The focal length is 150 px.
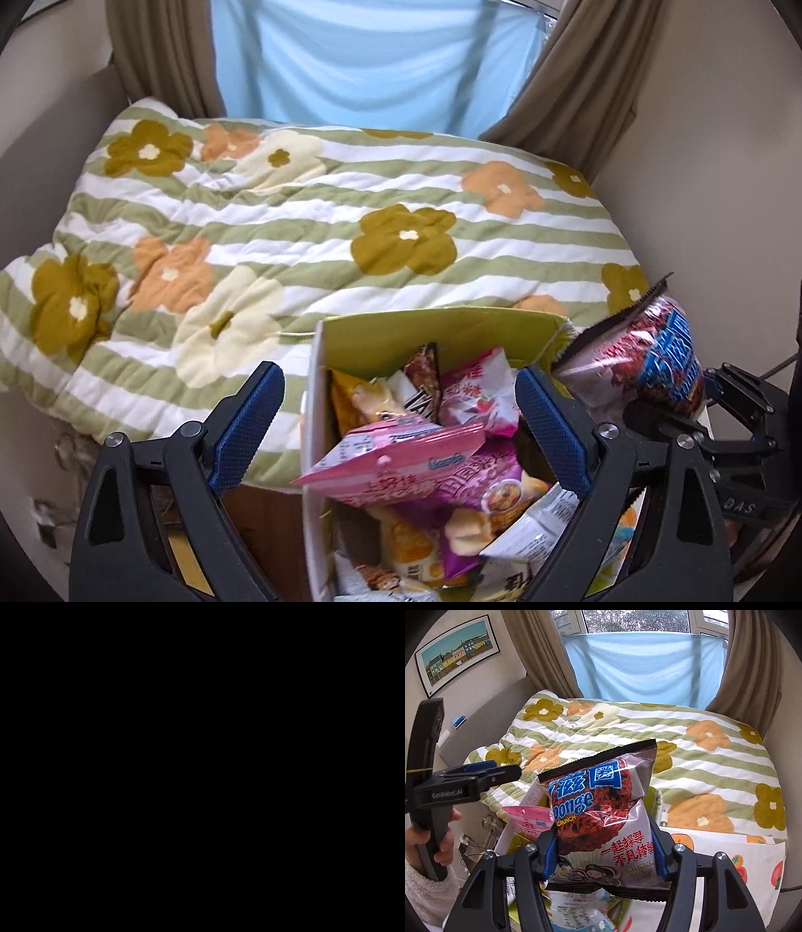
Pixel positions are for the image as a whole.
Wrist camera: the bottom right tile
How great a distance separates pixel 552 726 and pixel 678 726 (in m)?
0.776

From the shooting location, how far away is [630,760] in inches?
3.97

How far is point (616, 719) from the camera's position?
2.823 ft

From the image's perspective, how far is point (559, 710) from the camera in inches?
38.59

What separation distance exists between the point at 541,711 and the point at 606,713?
477mm

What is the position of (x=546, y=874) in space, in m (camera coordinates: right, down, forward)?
(-0.031, 0.051, 0.065)

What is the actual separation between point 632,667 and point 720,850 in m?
1.265

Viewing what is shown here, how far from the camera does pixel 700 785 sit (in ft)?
1.701

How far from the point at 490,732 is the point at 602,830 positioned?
119.1cm

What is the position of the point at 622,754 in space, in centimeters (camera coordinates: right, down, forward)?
(1.3, -1.7, 10.6)

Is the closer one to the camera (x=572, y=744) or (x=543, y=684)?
(x=572, y=744)

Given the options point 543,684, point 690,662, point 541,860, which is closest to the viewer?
point 541,860

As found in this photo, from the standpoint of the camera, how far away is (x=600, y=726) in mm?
863

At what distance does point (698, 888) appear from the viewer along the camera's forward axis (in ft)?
0.691

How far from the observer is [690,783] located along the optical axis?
20.81 inches

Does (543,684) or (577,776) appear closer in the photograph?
(577,776)

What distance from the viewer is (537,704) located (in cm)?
96.8
